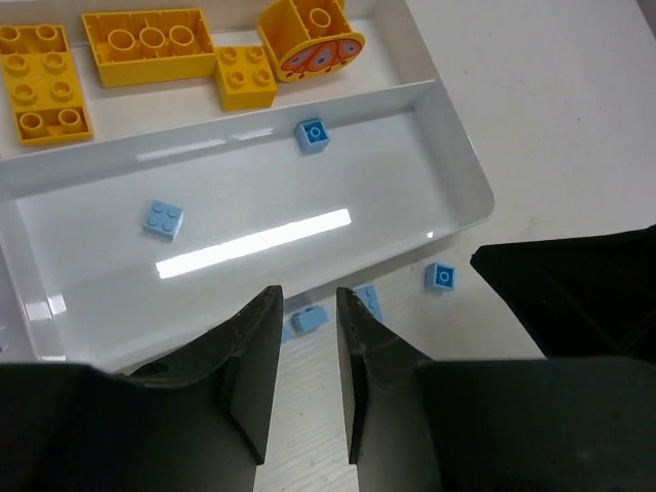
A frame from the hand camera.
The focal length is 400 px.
From where the picture was taken, the tray at column 110, row 296 is about 204 mm away.
The lateral correction needed for the tray at column 110, row 296 is to the left.
To line up with the yellow brick at column 244, row 81, the gripper must shift left.
